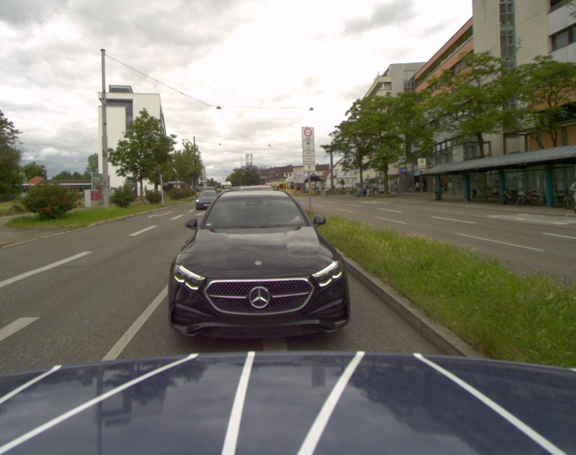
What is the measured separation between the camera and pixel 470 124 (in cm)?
2657

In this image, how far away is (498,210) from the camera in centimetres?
2217

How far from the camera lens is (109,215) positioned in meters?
16.9

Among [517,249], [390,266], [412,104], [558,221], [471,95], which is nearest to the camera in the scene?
[390,266]

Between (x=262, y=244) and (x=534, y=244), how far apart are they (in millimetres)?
9783

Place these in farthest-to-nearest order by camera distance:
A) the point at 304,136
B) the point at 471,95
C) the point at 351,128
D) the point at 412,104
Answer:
the point at 351,128
the point at 412,104
the point at 471,95
the point at 304,136

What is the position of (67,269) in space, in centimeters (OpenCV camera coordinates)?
(-490, 93, 679)

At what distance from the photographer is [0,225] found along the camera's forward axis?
1461 centimetres

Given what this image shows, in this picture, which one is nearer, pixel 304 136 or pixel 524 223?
pixel 304 136

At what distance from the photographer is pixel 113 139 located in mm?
67704

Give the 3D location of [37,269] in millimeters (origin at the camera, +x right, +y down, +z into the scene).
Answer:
(-5651, 938, 6829)

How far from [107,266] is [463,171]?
31323 mm

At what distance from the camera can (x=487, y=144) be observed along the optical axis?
39299mm

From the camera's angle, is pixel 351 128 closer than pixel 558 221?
No

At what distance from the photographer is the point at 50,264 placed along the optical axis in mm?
7230

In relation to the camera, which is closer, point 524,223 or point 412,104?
point 524,223

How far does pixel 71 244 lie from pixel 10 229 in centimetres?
589

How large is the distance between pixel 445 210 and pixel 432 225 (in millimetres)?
10028

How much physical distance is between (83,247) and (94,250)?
80cm

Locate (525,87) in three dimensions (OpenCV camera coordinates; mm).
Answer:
(15324, -9231, 22081)

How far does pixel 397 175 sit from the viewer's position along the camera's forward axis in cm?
6222

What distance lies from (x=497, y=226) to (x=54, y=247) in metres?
17.0

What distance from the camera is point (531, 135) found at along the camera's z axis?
32954 millimetres
